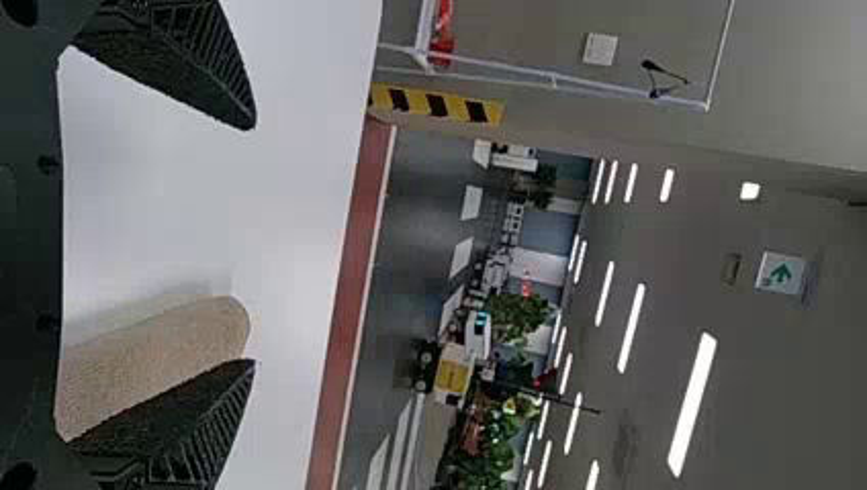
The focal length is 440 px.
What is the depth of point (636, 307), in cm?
600.1
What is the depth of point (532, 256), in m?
13.709
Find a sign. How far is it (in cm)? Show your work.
Location: (784, 268)
Opposite edges: (778, 292), (785, 256)
Span in the image = √((785 - 778)² + (292 - 256)²) = 37 px
True span ≈ 21.8 cm
Depth = focal length · true span / span in the image = 440 · 21.8 / 37 = 259.2 cm
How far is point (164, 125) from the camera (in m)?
0.271
